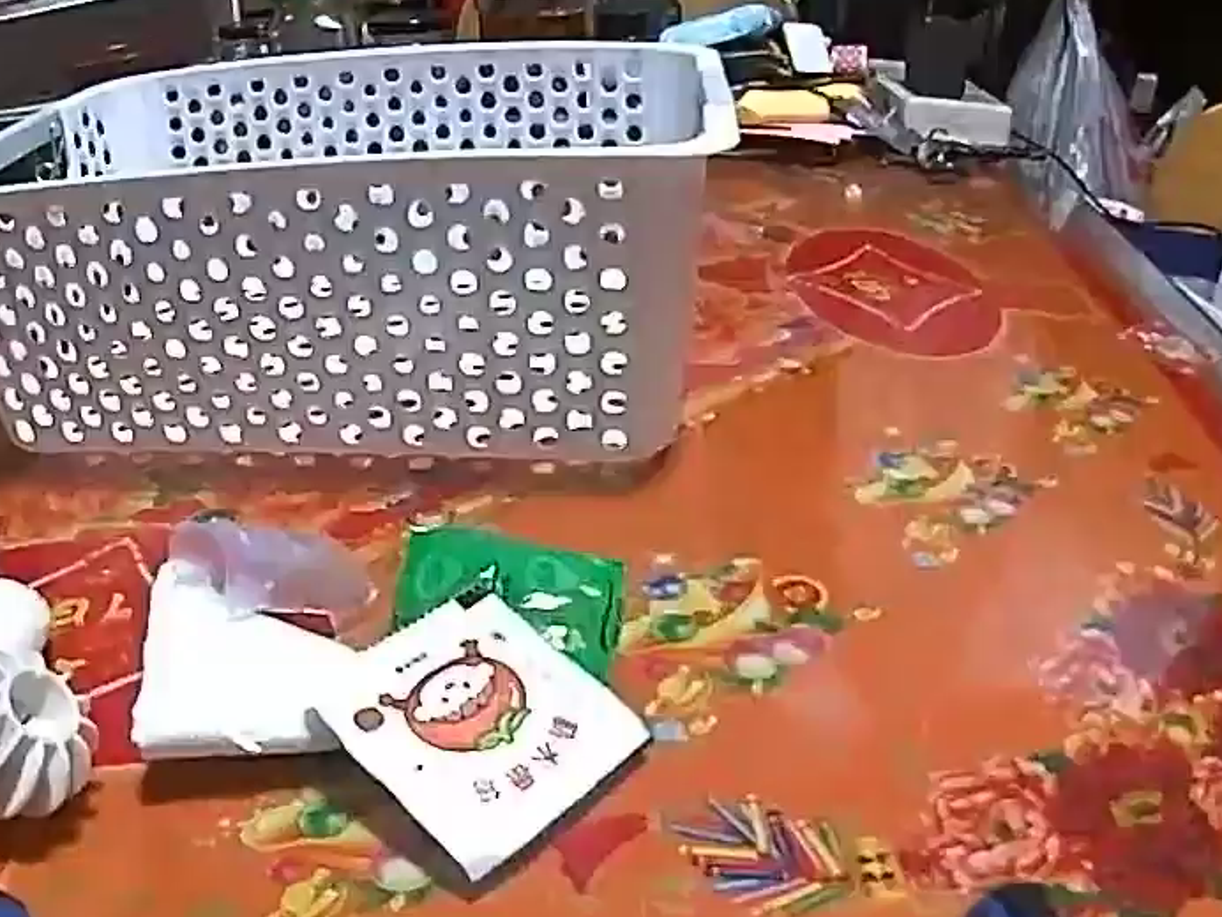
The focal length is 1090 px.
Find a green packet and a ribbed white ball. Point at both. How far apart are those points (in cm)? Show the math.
Green packet: pixel (511, 594), depth: about 31.7 cm
Ribbed white ball: pixel (16, 727), depth: about 24.6 cm
Difference across the image: about 12.5 cm
Depth difference = 31.7 - 24.6 = 7.1 cm
Straight-line distance = sqrt(difference across the image^2 + depth difference^2) = sqrt(12.5^2 + 7.1^2) = 14.4 cm
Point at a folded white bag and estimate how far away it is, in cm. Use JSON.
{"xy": [228, 682], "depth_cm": 27.5}
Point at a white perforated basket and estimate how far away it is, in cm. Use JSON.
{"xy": [334, 267], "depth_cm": 33.3}
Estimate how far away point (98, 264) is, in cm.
34.3
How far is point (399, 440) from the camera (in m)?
0.38
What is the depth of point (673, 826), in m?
0.26
